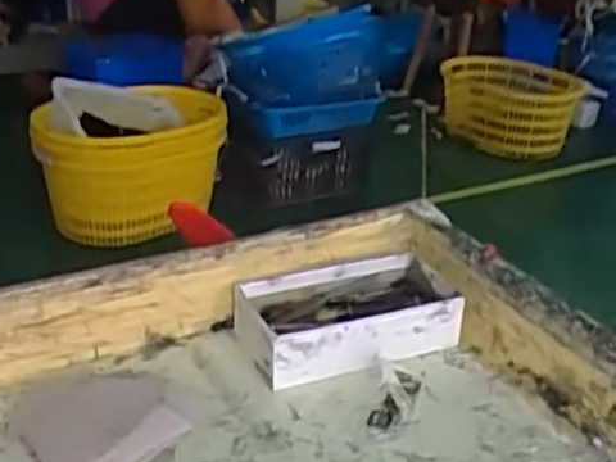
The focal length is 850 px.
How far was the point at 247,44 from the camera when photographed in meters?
2.750

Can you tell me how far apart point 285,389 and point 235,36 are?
2.311m

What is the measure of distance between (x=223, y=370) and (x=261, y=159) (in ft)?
7.143

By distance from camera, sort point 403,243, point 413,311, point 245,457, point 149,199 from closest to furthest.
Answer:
point 245,457 → point 413,311 → point 403,243 → point 149,199

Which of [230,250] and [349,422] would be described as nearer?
[349,422]

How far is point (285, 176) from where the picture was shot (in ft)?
9.339

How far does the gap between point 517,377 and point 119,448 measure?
339 millimetres

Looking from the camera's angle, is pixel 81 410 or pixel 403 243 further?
pixel 403 243

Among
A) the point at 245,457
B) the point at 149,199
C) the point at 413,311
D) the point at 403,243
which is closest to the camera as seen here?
the point at 245,457

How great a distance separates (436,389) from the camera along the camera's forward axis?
73.1 centimetres

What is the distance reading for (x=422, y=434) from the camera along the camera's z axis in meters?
0.674

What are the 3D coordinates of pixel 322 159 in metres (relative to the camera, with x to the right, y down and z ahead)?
(0.049, -0.237, 2.832)

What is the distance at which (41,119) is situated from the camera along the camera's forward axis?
2.570 metres

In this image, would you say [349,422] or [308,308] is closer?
[349,422]

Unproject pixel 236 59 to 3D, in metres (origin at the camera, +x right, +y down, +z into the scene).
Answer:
(-0.244, -0.588, 2.908)

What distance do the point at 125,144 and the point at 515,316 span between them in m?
1.829

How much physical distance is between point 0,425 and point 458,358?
0.388 metres

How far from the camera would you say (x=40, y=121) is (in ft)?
8.436

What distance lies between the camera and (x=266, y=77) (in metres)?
2.780

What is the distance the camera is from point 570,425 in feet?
2.253

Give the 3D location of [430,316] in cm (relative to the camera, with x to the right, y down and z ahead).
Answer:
(10.7, 7.5, 75.4)

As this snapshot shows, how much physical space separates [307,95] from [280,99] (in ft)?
0.290

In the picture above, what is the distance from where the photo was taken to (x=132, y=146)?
2.379 m
